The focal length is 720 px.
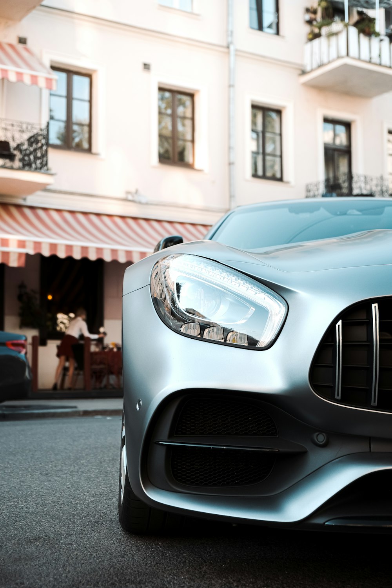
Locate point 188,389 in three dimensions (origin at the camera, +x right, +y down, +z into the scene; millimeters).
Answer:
(-19, 252, 1903)

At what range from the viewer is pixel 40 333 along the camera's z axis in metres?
13.9

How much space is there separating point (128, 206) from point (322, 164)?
553cm

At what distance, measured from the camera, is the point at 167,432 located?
1.95m

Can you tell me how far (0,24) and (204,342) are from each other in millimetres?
12746

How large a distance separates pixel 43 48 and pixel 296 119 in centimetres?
632

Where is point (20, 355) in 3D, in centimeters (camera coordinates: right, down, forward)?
(-187, 66, 775)

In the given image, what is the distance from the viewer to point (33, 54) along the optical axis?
13039 millimetres

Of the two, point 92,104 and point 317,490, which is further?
point 92,104

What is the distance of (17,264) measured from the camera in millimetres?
11180

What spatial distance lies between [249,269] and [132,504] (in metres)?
0.85

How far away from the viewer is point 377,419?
180 centimetres

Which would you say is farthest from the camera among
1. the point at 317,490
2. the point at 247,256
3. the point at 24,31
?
the point at 24,31

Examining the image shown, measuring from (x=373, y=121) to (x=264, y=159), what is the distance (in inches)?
152

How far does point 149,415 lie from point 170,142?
1383 centimetres

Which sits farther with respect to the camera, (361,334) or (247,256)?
(247,256)

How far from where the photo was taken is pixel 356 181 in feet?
58.4

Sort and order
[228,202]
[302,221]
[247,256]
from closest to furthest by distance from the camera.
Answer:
1. [247,256]
2. [302,221]
3. [228,202]

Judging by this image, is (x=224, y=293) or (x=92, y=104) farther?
(x=92, y=104)

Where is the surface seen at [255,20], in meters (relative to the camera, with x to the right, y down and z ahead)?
(1.39, -6.38, 16.92)

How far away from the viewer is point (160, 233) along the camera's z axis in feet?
45.9

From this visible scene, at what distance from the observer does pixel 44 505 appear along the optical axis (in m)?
3.02

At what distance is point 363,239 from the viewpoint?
2.49 meters
